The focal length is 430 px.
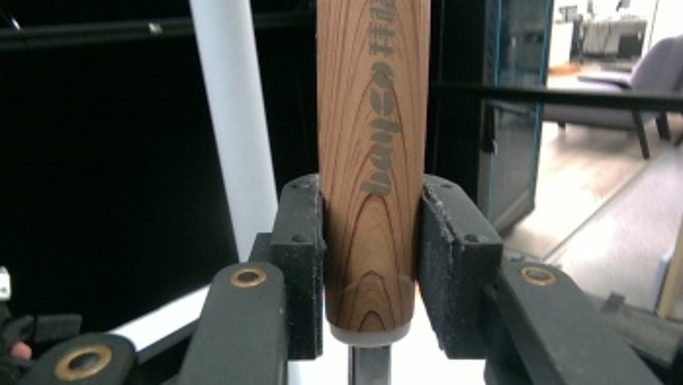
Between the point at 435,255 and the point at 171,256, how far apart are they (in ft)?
4.107

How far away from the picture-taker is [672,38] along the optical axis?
2.729 m

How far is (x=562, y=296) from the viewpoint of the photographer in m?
0.068

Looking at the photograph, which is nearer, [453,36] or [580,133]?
[453,36]

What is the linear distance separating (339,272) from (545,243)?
83.29 inches

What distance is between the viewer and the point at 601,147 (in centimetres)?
317.5

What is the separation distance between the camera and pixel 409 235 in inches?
3.73

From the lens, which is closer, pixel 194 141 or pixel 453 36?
pixel 194 141

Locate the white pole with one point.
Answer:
(227, 112)

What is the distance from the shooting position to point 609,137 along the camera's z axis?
339.2 centimetres

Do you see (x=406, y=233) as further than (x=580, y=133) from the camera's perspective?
No

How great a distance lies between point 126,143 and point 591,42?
450.7 cm

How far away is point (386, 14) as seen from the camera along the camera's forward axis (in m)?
0.085

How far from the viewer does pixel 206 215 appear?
49.87 inches

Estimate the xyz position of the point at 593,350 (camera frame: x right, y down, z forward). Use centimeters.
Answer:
(3.4, 2.1, 5.6)

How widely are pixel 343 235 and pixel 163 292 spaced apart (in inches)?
49.93

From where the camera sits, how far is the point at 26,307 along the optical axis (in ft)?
3.256

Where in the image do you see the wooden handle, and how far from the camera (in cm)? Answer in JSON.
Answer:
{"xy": [372, 141], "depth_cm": 8.9}

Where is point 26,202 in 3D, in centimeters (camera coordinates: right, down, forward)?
(-70.8, 2.2, 95.3)
